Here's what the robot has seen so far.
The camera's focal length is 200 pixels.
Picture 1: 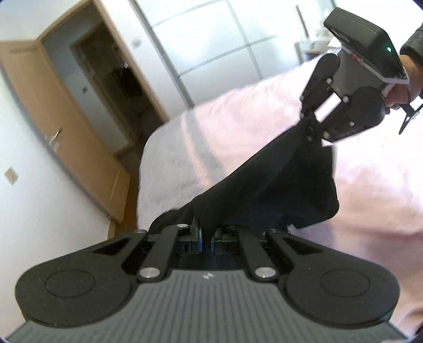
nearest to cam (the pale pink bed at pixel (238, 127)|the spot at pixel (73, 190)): The pale pink bed at pixel (238, 127).
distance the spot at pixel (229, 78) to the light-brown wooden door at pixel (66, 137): 1.77m.
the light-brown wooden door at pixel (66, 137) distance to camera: 1.43m.
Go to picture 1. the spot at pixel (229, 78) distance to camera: 1.98m.
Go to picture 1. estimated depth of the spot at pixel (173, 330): 0.04m.
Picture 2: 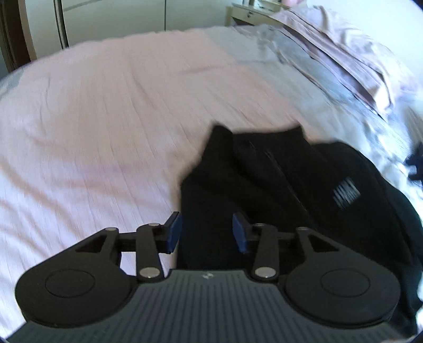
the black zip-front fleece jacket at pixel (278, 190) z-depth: 0.26m.
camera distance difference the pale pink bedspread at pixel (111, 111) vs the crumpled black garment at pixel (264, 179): 0.07m.
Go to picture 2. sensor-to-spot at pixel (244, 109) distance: 0.38m.
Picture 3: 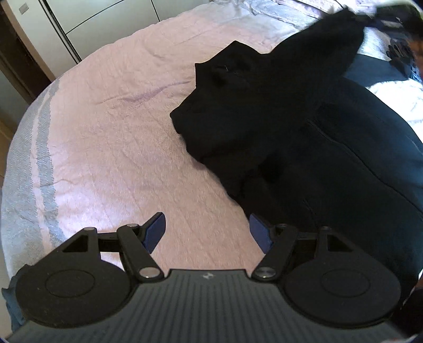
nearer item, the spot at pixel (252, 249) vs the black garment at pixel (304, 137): The spot at pixel (252, 249).
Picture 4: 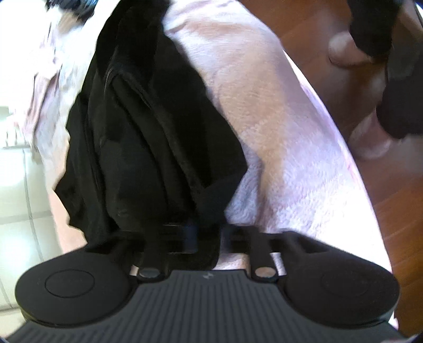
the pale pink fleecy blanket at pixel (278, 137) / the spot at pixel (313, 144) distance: 0.03m.
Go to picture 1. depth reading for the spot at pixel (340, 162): 0.50m.
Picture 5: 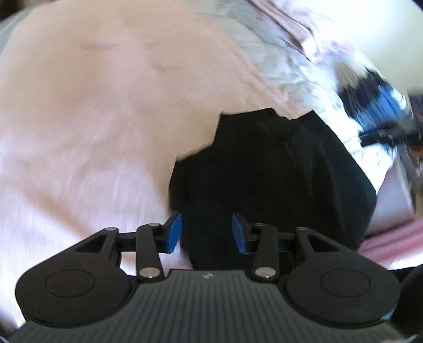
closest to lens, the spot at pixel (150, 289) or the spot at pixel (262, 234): The spot at pixel (150, 289).
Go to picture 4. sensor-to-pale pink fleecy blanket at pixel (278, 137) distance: 0.14m.
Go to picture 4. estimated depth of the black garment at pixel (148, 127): 0.17m.
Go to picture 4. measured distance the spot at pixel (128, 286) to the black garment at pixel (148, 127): 0.15m.
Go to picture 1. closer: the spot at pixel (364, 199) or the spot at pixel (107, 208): The spot at pixel (364, 199).
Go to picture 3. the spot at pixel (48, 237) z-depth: 0.36m.
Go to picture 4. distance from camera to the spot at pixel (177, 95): 0.16m.
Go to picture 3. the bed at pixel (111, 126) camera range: 0.47m.
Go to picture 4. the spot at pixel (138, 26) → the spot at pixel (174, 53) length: 0.09m.
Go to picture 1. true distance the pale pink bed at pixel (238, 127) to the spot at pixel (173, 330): 0.85m.
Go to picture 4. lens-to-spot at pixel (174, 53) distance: 0.17m.
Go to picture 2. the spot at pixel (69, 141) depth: 0.28m.
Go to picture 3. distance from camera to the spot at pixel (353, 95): 0.35m.
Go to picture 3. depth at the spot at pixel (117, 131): 0.46m.
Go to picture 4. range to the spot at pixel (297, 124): 0.13m.
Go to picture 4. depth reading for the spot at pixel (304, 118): 0.13m.
